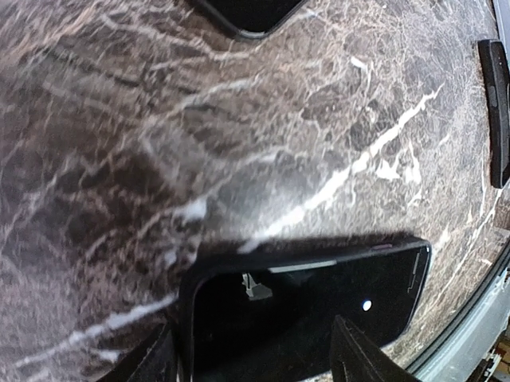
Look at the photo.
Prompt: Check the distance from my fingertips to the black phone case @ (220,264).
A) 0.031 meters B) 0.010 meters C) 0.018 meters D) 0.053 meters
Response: A

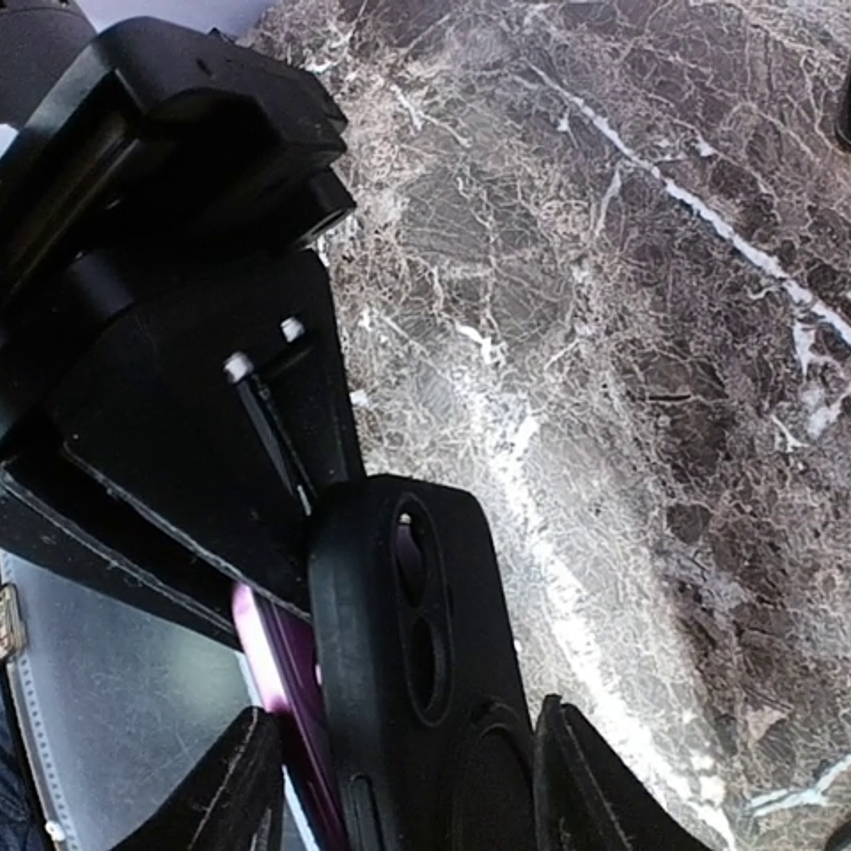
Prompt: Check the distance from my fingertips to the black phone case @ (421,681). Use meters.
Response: 0.011 meters.

